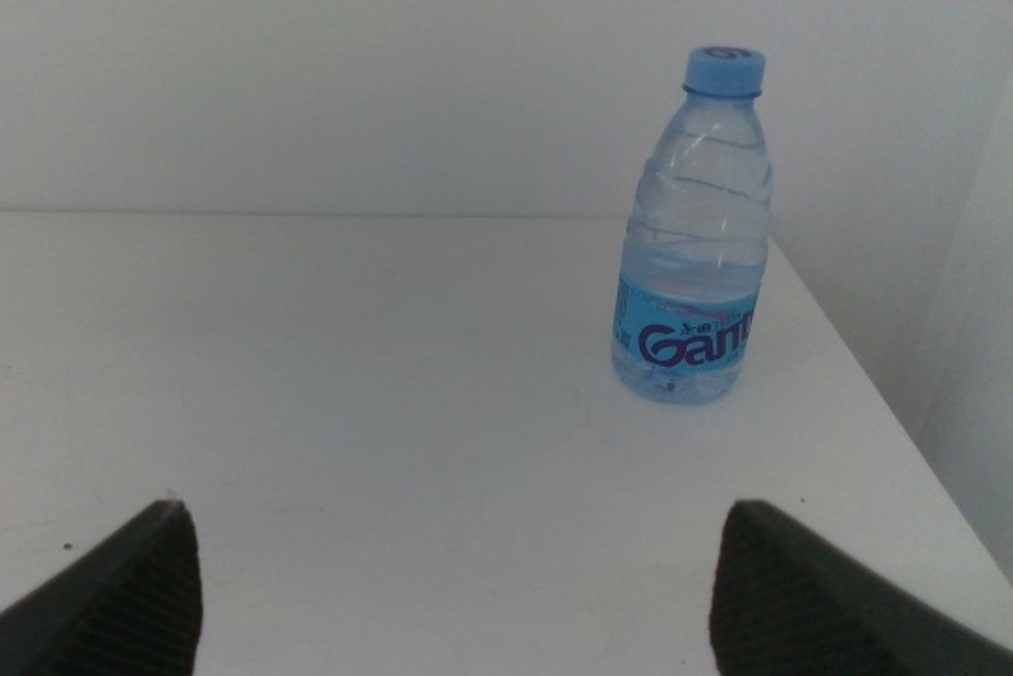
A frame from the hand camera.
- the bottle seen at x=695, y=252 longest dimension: 0.165 m
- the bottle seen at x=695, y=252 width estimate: 0.062 m
